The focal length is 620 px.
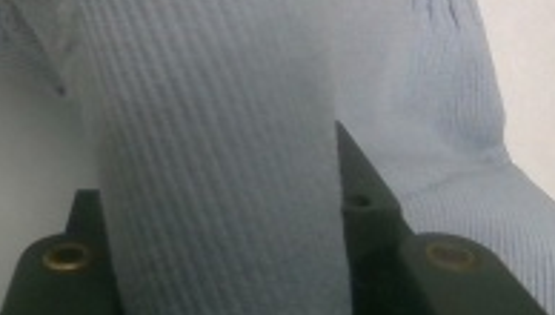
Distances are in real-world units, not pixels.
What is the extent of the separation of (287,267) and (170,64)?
25mm

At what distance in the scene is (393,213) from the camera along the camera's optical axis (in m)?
0.087

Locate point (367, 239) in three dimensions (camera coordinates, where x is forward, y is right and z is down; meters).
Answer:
(0.084, 0.011, 0.010)

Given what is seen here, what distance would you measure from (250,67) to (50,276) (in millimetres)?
33

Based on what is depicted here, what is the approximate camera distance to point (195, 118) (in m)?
0.065

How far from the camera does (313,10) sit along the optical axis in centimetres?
7.1

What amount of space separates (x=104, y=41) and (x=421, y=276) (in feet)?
0.144

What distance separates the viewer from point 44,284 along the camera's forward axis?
0.068m

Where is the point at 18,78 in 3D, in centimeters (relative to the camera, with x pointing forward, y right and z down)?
(17.1, -7.6, -2.3)

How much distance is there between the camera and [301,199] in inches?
2.76

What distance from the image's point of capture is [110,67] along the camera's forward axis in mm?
66

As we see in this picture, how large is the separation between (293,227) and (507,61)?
8.56 inches

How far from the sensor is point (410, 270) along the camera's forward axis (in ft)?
0.246

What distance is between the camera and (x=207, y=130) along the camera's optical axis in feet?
0.215

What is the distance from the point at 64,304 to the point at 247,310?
0.065ft

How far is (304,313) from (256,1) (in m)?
0.034

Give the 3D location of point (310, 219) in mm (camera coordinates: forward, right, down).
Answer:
(71, 3, 7)

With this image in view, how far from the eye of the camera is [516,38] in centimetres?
26.7
